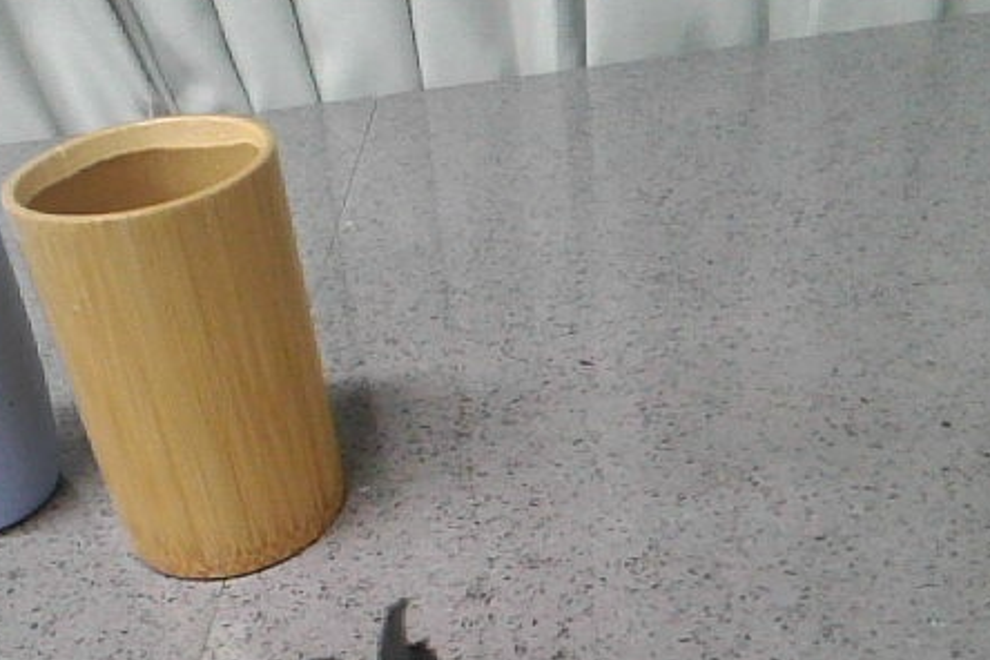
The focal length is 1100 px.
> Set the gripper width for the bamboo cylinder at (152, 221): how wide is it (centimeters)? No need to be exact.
Approximately 8 cm.
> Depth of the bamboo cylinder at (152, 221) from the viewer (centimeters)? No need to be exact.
Approximately 29 cm.
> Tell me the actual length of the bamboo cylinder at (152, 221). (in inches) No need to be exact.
Approximately 6 in.
